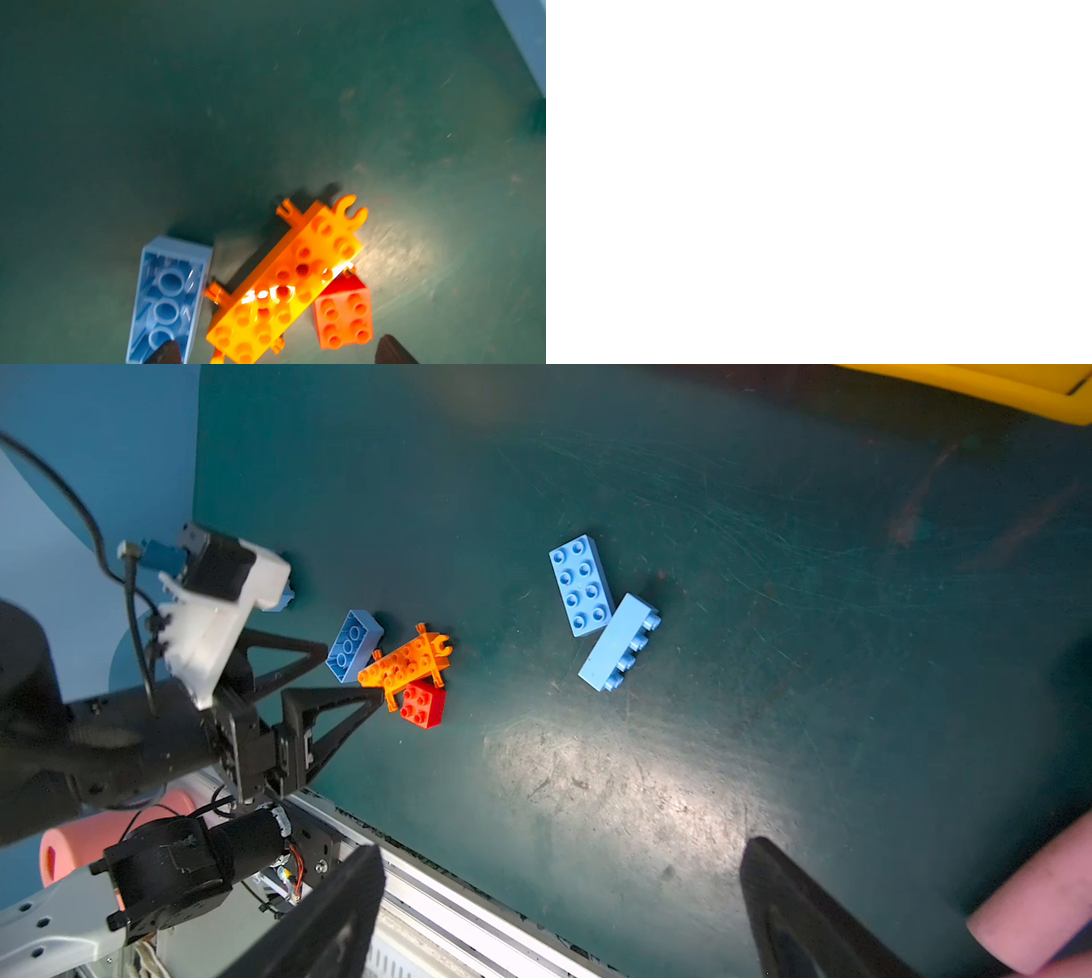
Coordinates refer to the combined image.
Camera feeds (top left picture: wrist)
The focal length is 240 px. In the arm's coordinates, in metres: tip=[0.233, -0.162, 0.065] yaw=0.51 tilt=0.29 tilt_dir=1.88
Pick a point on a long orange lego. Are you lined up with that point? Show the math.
Long orange lego: at (286, 283)
Spot straight below the gripper: (266, 296)
Gap right in the picture: about 0.011 m
Gap up in the picture: about 0.007 m
Picture right, in the arm's axes = (cos(yaw), sin(yaw)) = (cos(0.51), sin(0.51)) = (0.873, 0.488)
Picture up, in the arm's axes = (-sin(yaw), cos(yaw)) = (-0.488, 0.873)
Move = gap right * picture right + gap up * picture up = 0.011 * (0.873, 0.488) + 0.007 * (-0.488, 0.873) = (0.006, 0.011) m
New position = tip + move = (0.233, -0.162) + (0.006, 0.011) = (0.239, -0.151) m
Length of the move = sqrt(0.006^2 + 0.011^2) = 0.013 m
Lined up (within 0.02 m)? 0.013 < 0.02, so yes
